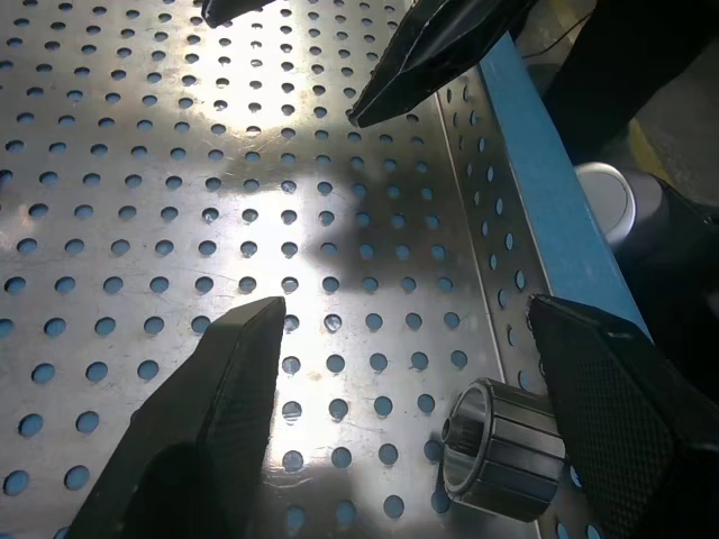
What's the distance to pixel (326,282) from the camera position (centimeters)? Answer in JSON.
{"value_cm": 15.5}
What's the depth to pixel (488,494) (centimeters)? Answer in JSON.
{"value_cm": 10.7}
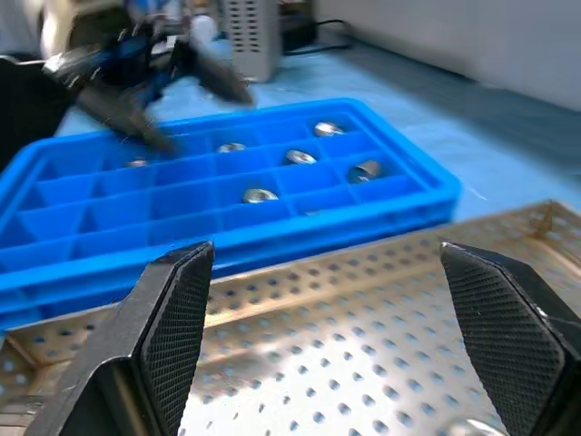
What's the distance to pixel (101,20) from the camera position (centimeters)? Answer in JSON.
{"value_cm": 20.8}
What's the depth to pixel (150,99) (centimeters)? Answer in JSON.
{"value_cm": 23.7}
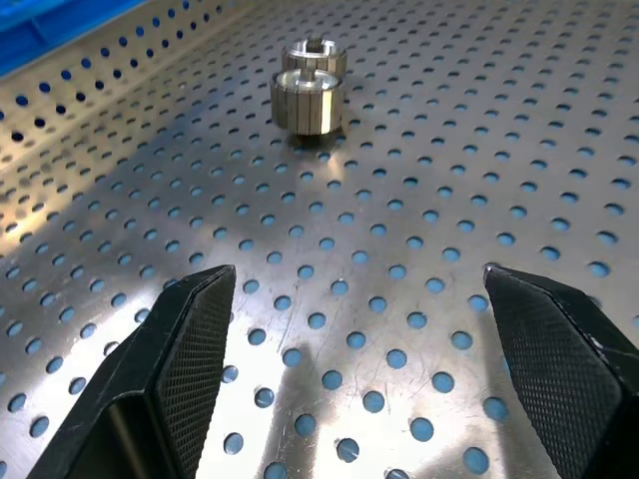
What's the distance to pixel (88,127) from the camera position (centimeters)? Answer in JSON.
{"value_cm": 24.3}
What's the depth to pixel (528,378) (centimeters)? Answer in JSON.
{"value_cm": 8.2}
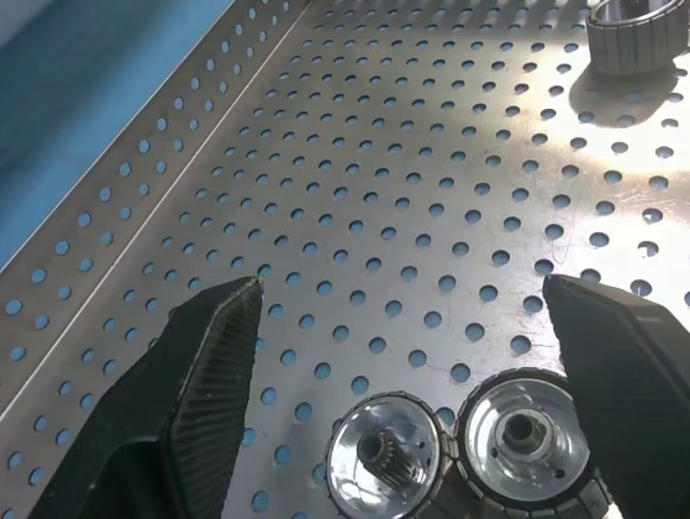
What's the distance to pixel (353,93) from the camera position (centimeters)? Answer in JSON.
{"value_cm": 23.9}
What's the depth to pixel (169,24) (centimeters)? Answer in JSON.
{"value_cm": 33.9}
